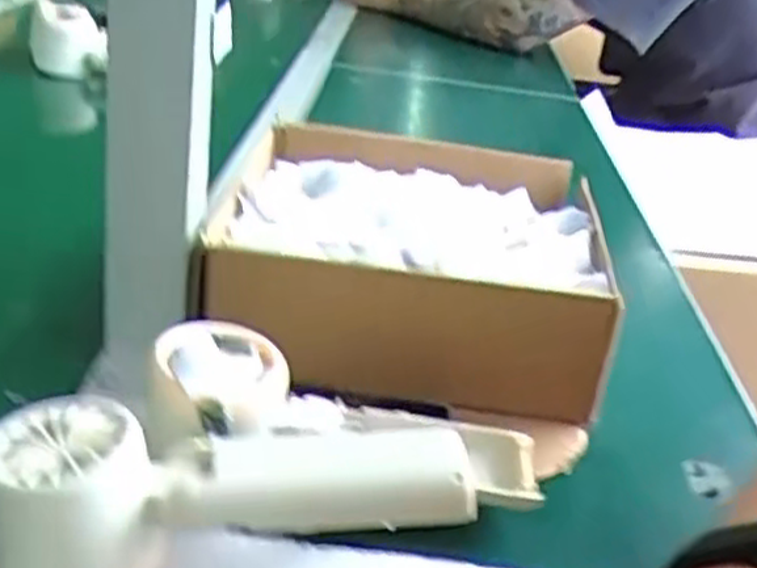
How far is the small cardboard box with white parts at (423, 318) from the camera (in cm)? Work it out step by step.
Opposite edges: (220, 197), (613, 351)
True span ≈ 24.3 cm
Span in pixels = sqrt((613 - 220)^2 + (351 - 197)^2) = 422 px
Focal length ≈ 940 px
Depth = focal length * true span / span in pixels = 940 * 24.3 / 422 = 54.1 cm
